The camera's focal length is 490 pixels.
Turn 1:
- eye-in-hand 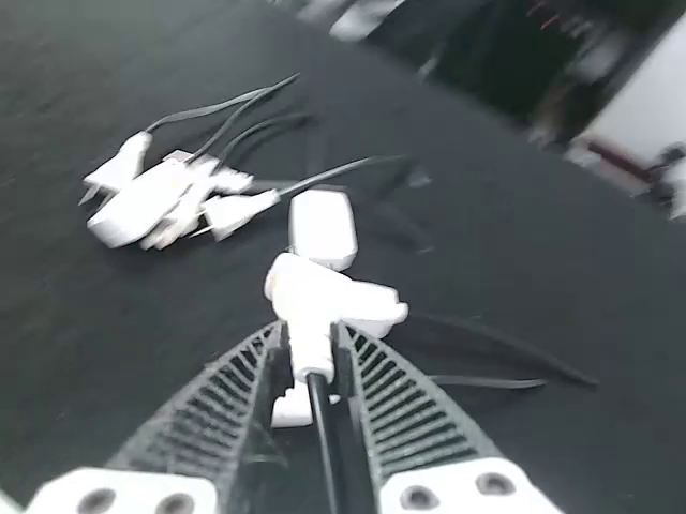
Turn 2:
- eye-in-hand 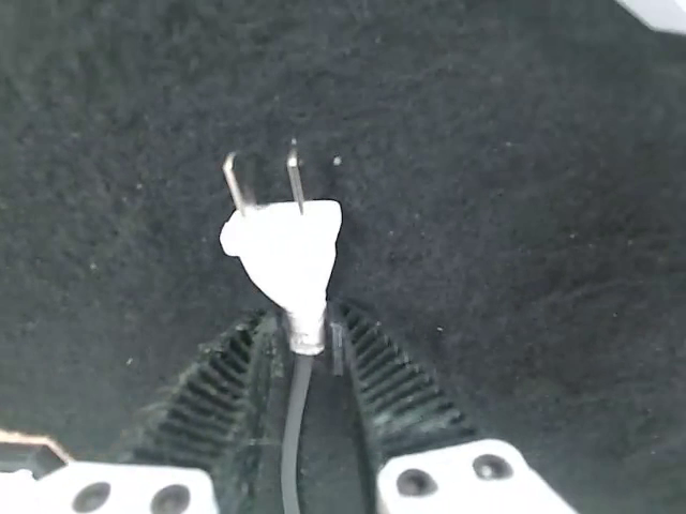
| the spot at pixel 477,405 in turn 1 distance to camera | 27.1 cm |
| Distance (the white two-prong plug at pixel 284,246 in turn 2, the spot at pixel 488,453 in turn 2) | 5.6 cm |
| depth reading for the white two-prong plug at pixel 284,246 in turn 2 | 10.5 cm |
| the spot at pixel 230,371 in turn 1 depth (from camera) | 10.3 cm |
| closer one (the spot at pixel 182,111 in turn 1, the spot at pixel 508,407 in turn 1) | the spot at pixel 508,407 in turn 1 |
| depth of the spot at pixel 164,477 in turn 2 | 7.2 cm |
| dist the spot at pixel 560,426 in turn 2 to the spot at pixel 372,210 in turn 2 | 8.2 cm |
